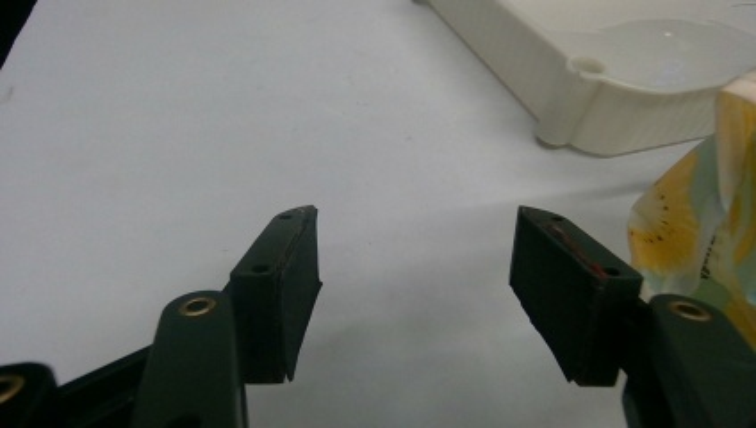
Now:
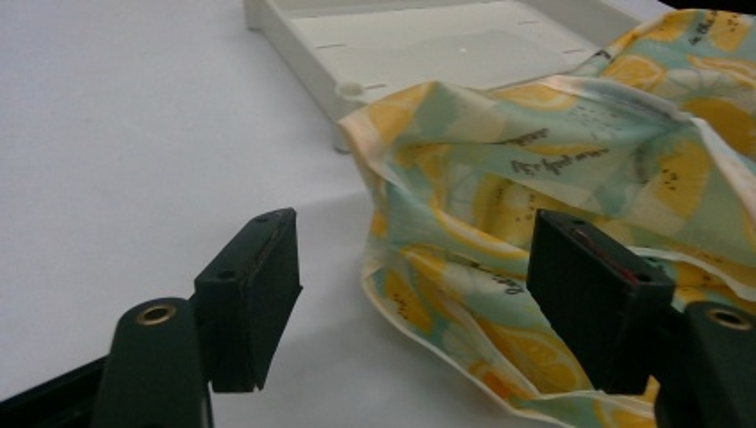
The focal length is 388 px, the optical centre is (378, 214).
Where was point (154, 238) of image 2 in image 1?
[340, 228]
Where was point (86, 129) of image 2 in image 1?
[258, 95]
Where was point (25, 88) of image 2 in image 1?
[199, 50]
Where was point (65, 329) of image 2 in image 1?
hidden
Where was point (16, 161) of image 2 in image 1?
[193, 125]
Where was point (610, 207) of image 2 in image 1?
out of view
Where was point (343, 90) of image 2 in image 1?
[578, 65]
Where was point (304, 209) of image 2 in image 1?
[512, 213]
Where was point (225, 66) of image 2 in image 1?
[394, 39]
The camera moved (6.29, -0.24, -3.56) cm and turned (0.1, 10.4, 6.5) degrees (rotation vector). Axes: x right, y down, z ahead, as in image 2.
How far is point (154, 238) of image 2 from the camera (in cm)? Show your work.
Same point in image 1: (340, 228)
Lens distortion: small
With the camera's turn undone = (340, 228) rotated by (-0.1, -10.4, -6.5) degrees = (269, 238)
Shift in x = 269 - 154 = 115 px
Pixels from centre = 269 - 378 = -109 px
Depth = (focal length * move right - pixels from centre * move ahead) / shift = (388 * 6.29 - (-109) * (-3.56)) / 115 = (2440.52 - 388.04) / 115 = 2052.48 / 115 = 17.8 cm
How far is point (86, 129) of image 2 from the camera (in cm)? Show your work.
Same point in image 1: (258, 95)
Lens distortion: small
With the camera's turn undone = (258, 95) rotated by (-0.1, -10.4, -6.5) degrees = (161, 106)
Shift in x = 161 - 86 = 75 px
Pixels from centre = 161 - 378 = -217 px
Depth = (focal length * move right - pixels from centre * move ahead) / shift = (388 * 6.29 - (-217) * (-3.56)) / 75 = (2440.52 - 772.52) / 75 = 1668 / 75 = 22.2 cm
